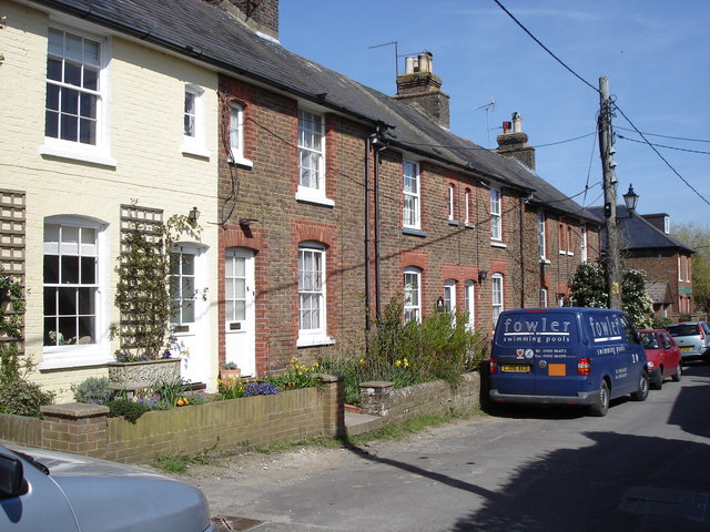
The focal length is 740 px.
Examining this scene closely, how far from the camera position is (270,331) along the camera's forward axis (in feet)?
42.7

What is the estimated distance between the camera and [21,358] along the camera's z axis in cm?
903

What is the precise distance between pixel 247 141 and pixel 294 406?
498 cm

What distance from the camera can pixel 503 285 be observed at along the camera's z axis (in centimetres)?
2309

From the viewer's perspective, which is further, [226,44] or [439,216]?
[439,216]

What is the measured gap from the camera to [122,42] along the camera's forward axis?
1063cm

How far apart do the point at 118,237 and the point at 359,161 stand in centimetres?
660

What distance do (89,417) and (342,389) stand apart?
4223mm

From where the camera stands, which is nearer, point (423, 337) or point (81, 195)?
point (81, 195)

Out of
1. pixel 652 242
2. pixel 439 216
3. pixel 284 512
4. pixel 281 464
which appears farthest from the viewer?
pixel 652 242

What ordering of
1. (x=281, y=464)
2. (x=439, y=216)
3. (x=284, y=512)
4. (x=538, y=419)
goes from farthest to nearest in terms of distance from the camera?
1. (x=439, y=216)
2. (x=538, y=419)
3. (x=281, y=464)
4. (x=284, y=512)

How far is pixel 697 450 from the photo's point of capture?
32.3 feet

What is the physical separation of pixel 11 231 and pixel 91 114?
2.20 m

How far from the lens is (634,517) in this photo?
670 centimetres

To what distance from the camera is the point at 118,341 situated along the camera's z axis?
33.8 ft

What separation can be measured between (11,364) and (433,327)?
7.69 m

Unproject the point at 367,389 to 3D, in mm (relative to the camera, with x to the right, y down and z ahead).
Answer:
(203, 1967, 11727)

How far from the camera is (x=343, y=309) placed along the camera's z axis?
14945mm

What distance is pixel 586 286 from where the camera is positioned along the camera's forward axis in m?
28.1

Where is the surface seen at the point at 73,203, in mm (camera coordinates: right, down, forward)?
(-3704, -825, 9711)

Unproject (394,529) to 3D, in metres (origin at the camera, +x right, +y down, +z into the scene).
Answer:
(0.34, 2.26, 6.32)

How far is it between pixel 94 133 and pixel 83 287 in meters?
2.18

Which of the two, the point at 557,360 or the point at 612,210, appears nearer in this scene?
the point at 557,360
